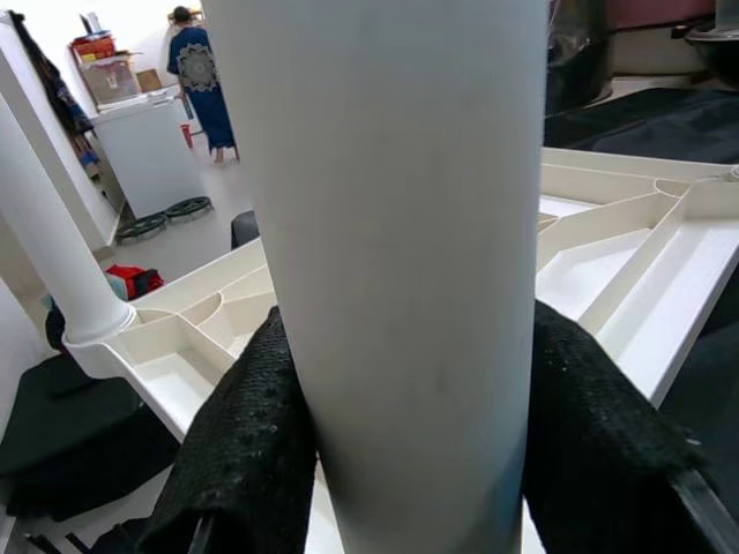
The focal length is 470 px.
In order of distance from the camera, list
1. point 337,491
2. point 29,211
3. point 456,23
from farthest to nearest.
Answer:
1. point 29,211
2. point 337,491
3. point 456,23

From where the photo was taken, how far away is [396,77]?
0.049 m

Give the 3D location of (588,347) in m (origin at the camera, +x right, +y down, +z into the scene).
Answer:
(0.032, 0.011, 0.068)

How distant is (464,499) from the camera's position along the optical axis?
0.067 m

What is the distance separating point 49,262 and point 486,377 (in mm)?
378

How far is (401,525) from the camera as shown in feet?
0.230

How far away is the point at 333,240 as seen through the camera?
0.181ft

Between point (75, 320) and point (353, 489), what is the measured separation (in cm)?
35.9

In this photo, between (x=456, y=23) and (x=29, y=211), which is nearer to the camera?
(x=456, y=23)

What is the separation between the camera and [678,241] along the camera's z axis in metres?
0.360

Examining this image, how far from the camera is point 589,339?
0.231 ft

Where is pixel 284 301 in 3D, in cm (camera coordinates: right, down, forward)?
(-1.1, 0.4, 6.3)

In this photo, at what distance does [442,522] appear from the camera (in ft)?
0.224

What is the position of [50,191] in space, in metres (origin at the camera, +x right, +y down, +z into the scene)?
(-0.228, -0.060, 0.333)

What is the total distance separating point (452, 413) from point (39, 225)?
0.371 metres

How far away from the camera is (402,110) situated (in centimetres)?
5.0

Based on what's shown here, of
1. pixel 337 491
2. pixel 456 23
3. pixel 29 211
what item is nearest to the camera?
pixel 456 23

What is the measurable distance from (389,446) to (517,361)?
2.1 cm

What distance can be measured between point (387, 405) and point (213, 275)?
37.5cm

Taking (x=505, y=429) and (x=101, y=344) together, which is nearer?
(x=505, y=429)

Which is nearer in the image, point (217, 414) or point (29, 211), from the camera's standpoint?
point (217, 414)

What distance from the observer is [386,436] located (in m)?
0.063
